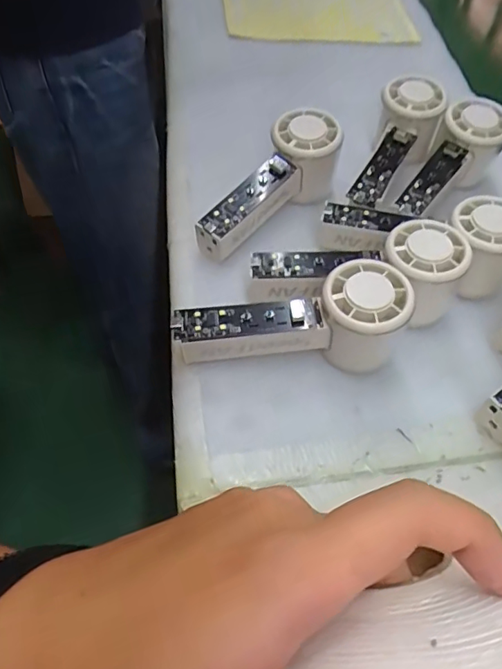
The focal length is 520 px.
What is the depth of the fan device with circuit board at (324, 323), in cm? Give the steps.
Opposite edges: (183, 360), (415, 293)
Physical size ≈ 16.0 cm
Size in the image = √((415 - 183)² + (360 - 293)²) = 241 px
Depth = focal length × physical size / size in the image = 520 × 16.0 / 241 = 34.5 cm
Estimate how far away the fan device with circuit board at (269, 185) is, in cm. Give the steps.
Opposite edges: (331, 115), (216, 262)
Physical size ≈ 15.2 cm
Size in the image = √((331 - 216)² + (262 - 115)²) = 187 px
Depth = focal length × physical size / size in the image = 520 × 15.2 / 187 = 42.3 cm
